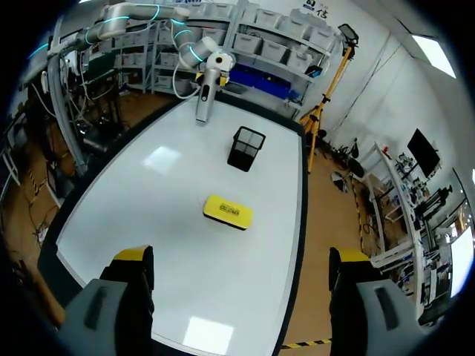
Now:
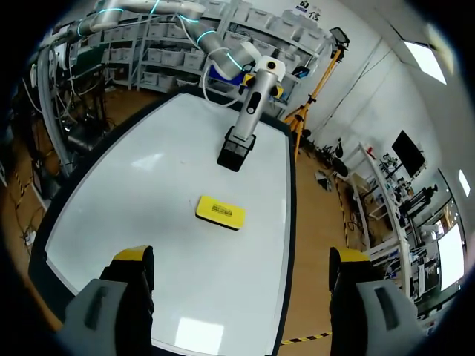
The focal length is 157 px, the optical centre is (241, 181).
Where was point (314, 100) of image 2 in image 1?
[328, 99]
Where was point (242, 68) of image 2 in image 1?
moved
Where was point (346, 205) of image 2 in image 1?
[362, 207]
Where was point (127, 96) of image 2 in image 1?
[142, 99]
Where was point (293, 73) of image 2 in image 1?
[306, 73]
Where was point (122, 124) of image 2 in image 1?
[135, 126]
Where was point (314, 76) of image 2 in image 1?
[327, 74]
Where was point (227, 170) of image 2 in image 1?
[237, 170]
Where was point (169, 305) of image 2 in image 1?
[172, 300]
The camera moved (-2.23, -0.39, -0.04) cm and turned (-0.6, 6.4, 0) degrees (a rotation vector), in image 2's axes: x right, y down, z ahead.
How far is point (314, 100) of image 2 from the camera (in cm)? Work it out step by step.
Same point in image 1: (328, 99)
Lens distortion: too large to triangulate
Depth ≈ 151.6 cm
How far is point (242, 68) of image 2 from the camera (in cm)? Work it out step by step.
Same point in image 1: it moved, so can't triangulate
Depth ≈ 41.4 cm
